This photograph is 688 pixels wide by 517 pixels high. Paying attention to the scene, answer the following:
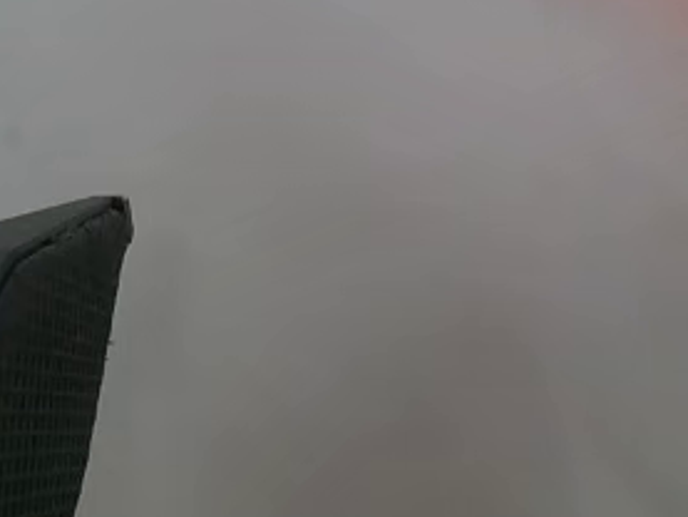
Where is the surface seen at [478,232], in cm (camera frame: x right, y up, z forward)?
(1.7, 0.3, 12.3)

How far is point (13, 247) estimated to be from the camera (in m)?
0.077

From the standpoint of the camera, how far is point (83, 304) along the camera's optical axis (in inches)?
3.43

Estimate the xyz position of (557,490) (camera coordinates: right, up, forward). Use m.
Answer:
(0.023, -0.025, 0.108)

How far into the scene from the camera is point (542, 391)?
0.112 meters

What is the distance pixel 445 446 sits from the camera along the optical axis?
108 mm

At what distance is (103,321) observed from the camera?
9.0 centimetres

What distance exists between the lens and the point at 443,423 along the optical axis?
10.9 cm

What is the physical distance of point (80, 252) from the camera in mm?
88

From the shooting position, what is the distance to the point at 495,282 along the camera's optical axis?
4.68 inches

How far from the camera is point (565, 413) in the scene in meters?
0.111
